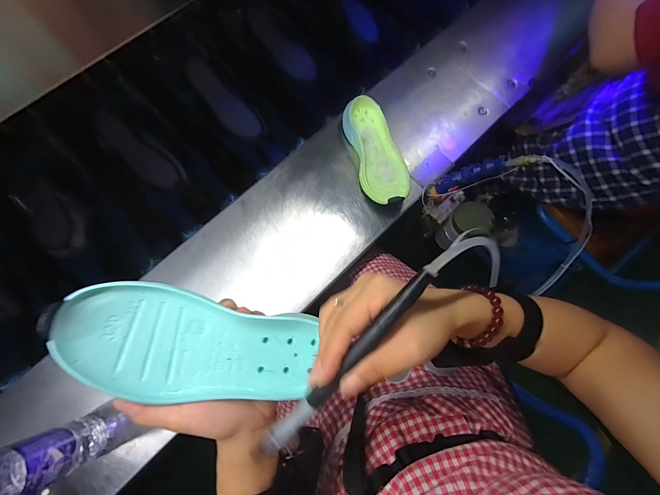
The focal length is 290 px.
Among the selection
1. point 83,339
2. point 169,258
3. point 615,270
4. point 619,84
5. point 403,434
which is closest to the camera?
point 83,339

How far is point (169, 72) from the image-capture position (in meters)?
0.695

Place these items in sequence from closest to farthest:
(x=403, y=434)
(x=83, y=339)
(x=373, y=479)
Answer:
(x=83, y=339), (x=373, y=479), (x=403, y=434)

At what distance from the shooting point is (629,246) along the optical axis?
75.9 cm

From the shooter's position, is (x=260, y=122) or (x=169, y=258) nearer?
(x=169, y=258)

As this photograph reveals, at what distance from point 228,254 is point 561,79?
103.0cm

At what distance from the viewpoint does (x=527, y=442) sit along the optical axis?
345 millimetres

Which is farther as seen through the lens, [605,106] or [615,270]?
[615,270]

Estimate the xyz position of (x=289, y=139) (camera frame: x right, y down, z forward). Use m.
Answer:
(-0.098, -0.258, 0.691)

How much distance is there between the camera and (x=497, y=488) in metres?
0.221

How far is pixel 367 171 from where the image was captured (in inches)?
21.39

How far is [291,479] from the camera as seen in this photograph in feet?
0.898

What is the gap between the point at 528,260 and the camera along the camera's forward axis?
1.066 m

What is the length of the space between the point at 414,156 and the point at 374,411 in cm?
45.7

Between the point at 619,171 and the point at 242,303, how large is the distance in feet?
2.681

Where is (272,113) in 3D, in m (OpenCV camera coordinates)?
(-0.131, -0.305, 0.659)

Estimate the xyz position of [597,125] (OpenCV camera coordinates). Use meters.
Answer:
(0.600, -0.275, 0.650)

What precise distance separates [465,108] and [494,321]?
55.6 centimetres

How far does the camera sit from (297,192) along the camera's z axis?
1.815ft

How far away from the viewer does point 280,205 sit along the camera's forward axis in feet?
1.777

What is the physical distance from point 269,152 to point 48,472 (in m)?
0.628

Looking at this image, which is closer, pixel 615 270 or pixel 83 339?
pixel 83 339

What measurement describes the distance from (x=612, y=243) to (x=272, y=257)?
34.29 inches
